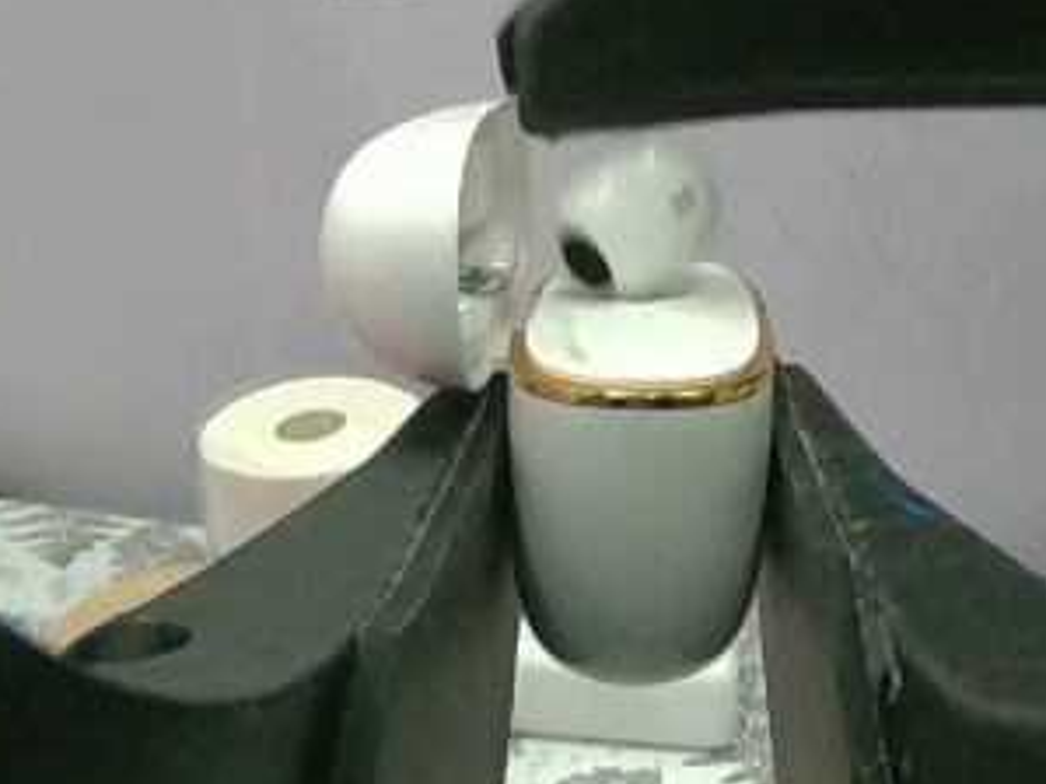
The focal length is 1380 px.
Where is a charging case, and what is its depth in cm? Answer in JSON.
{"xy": [638, 397], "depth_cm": 10.8}
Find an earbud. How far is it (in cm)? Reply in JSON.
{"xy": [638, 208], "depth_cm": 12.2}
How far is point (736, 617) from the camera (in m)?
0.120
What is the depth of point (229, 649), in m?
0.072
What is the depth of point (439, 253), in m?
0.106
